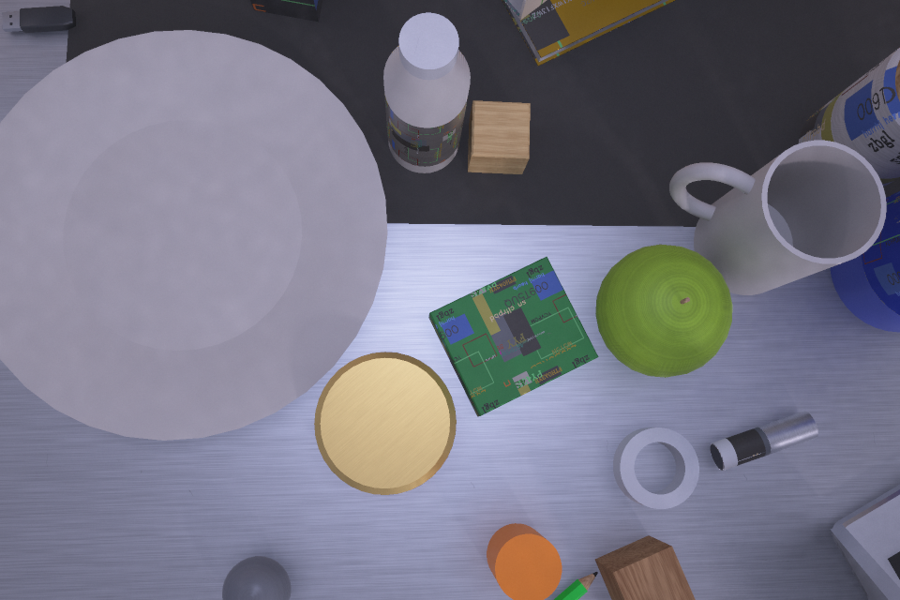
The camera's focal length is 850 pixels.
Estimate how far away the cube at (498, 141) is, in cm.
54.6
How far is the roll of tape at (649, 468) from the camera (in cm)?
53.0
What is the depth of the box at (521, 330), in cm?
53.0
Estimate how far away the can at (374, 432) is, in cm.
49.9
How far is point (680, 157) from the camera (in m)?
0.577
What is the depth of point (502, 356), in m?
0.526
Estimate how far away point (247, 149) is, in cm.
55.9
